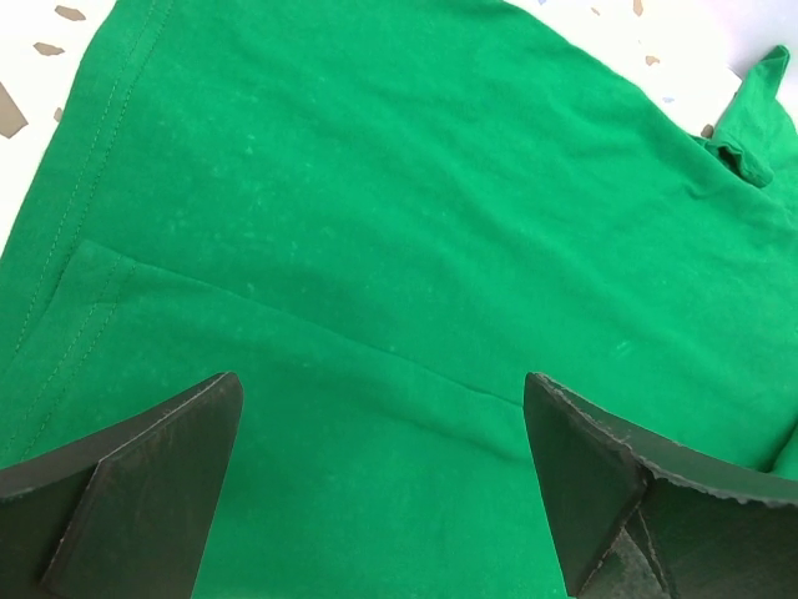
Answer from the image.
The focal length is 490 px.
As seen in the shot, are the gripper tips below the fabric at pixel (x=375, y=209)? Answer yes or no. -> Yes.
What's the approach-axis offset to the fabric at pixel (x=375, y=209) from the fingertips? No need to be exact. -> 12 cm along the approach axis.
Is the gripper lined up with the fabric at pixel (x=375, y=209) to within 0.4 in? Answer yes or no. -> No.
